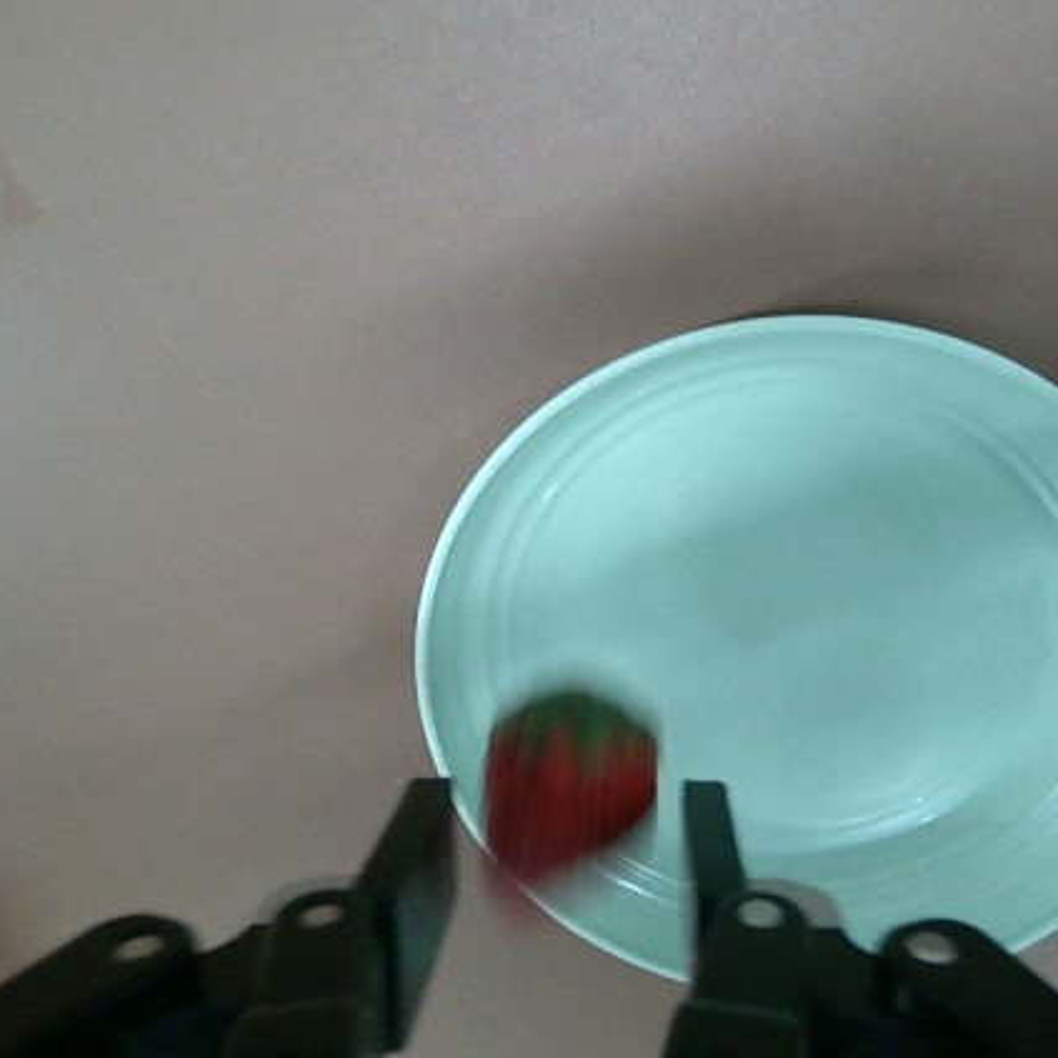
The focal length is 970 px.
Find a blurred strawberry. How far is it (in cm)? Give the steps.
Location: (566, 781)
Edge pixels: (485, 825), (648, 727)
Span in the image = sqrt((648 - 485)^2 + (825 - 727)^2) = 190 px
Actual span: about 4.7 cm
Distance = focal length * actual span / span in the image = 970 * 4.7 / 190 = 24.0 cm
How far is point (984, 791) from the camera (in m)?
0.269
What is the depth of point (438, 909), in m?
0.153
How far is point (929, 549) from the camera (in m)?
0.250
